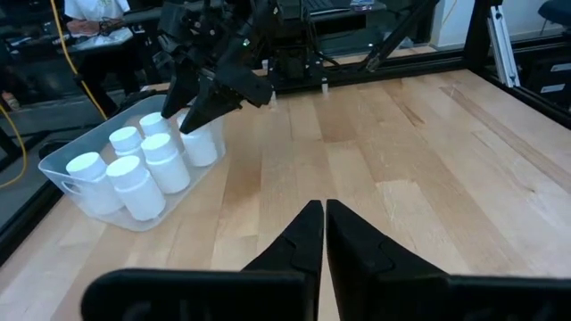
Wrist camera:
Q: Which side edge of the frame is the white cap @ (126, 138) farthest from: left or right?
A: right
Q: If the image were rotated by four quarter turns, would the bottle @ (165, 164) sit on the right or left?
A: left
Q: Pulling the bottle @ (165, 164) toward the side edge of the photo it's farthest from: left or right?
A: right
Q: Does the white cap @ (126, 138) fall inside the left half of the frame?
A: yes
